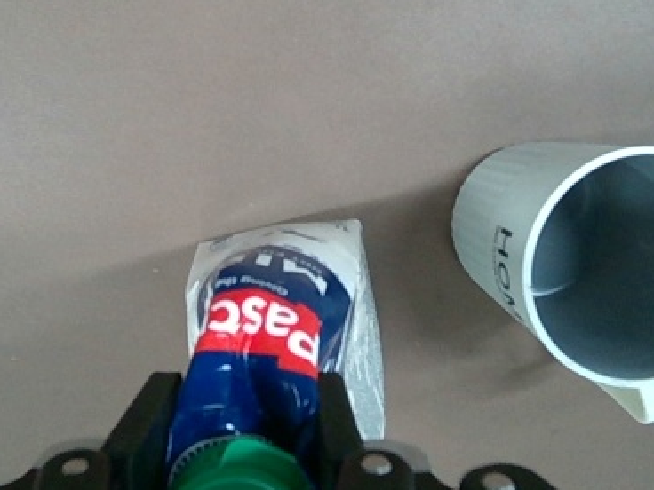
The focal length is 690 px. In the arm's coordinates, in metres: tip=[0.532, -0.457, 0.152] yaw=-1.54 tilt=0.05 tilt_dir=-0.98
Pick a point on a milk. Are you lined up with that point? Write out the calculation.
Milk: at (278, 331)
Where the gripper would land: (243, 438)
Offset right in the picture: about 0.009 m
Offset up in the picture: about 0.024 m
Picture right, in the arm's axes = (cos(yaw), sin(yaw)) = (cos(-1.54), sin(-1.54)) = (0.031, -1.000)
Picture up, in the arm's axes = (-sin(yaw), cos(yaw)) = (1.000, 0.031)
Move = offset right * picture right + offset up * picture up = 0.009 * (0.031, -1.000) + 0.024 * (1.000, 0.031) = (0.024, -0.008) m
Target = tip + move = (0.532, -0.457) + (0.024, -0.008) = (0.556, -0.465) m
Length of the move = sqrt(0.024^2 + (-0.008)^2) = 0.025 m
Lined up (within 0.02 m)? 0.025 >= 0.02, so no
